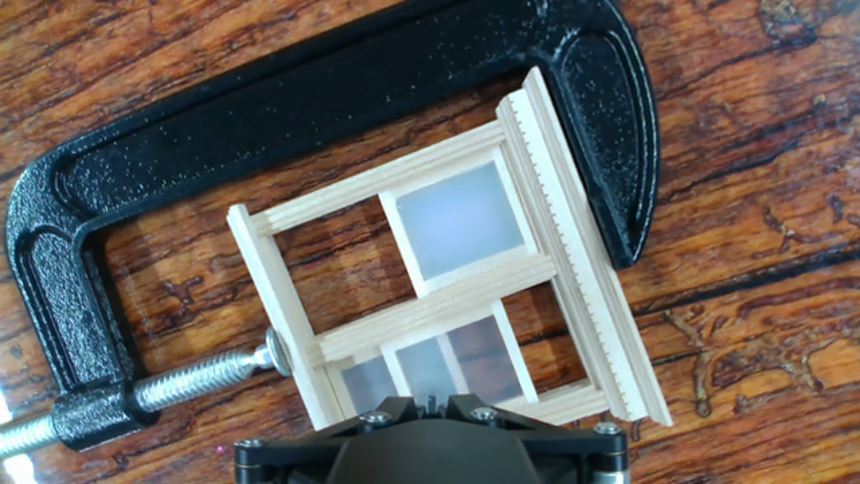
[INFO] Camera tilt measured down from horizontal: 85°
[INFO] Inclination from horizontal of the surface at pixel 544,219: 42°
